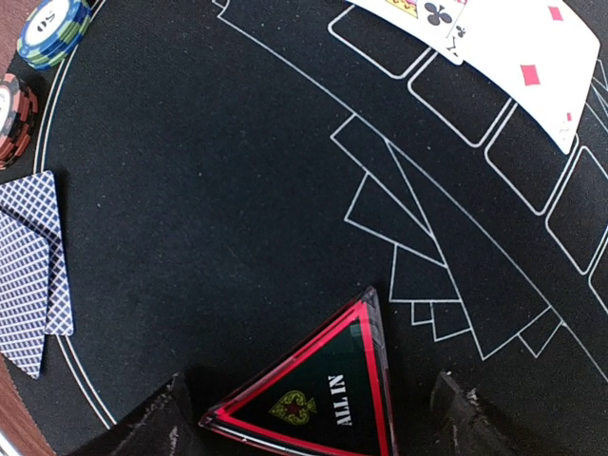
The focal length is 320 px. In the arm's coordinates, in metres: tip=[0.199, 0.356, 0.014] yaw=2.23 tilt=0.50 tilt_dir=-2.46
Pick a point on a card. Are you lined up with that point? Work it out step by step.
Card: pixel (429, 19)
Where the gripper would land: (313, 398)
Error right in the picture ≈ 0.046 m
Error up in the picture ≈ 0.133 m
Picture right, in the arm's axes = (cos(yaw), sin(yaw)) = (cos(2.23), sin(2.23)) = (-0.612, 0.790)
Picture up, in the arm's axes = (-sin(yaw), cos(yaw)) = (-0.790, -0.612)
Move = error right · picture right + error up · picture up = 0.046 · (-0.612, 0.790) + 0.133 · (-0.790, -0.612) = (-0.133, -0.045) m
Goal = tip + move = (0.199, 0.356) + (-0.133, -0.045) = (0.066, 0.311) m
Distance to move = √((-0.133)² + (-0.045)²) = 0.140 m
Lined up (within 0.02 m)? 0.140 ≥ 0.02, so no
